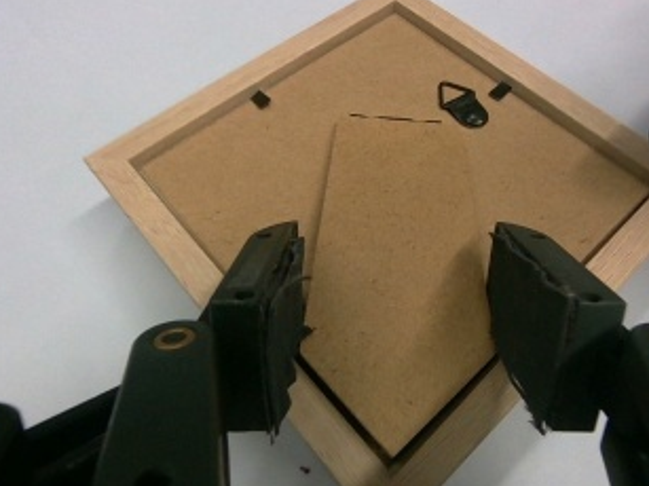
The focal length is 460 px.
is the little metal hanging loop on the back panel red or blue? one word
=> black
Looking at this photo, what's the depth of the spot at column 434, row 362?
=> 86 millimetres
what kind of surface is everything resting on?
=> a plain, pale flat surface
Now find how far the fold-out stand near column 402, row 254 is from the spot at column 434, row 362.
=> 23 millimetres
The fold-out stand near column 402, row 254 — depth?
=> 97 millimetres
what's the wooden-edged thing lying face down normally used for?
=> it's a frame used for displaying a photo or picture.
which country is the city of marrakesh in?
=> marrakesh is in morocco.
